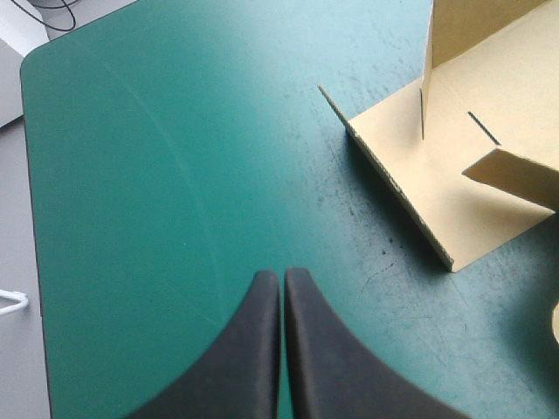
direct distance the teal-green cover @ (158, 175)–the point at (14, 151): 146 cm
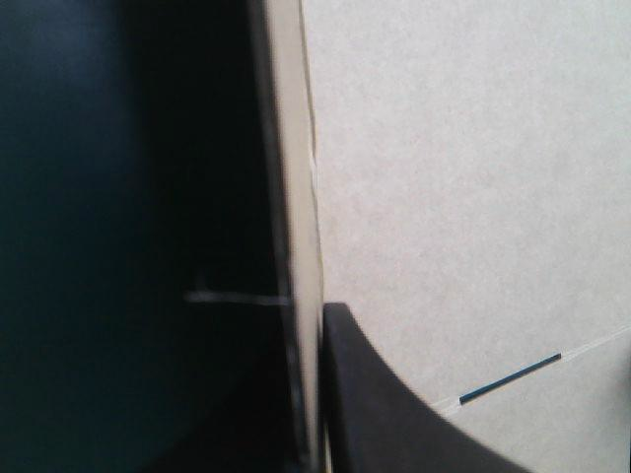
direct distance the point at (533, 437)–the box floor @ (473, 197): 13 cm
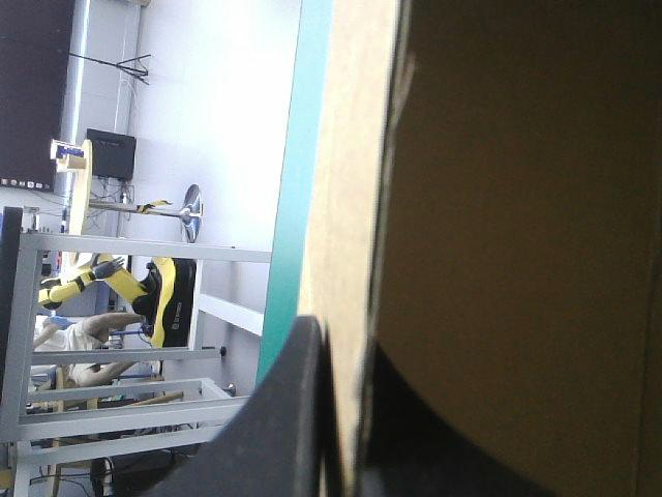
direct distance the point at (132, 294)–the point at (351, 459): 309 cm
